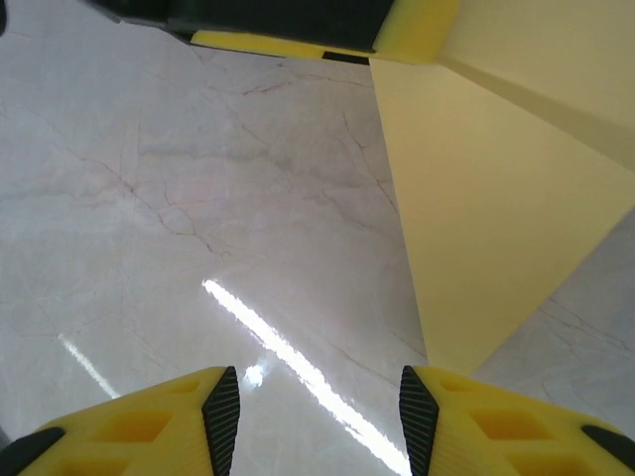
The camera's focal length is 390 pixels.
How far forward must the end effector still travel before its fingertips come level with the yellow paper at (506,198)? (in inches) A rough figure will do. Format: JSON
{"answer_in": 2}

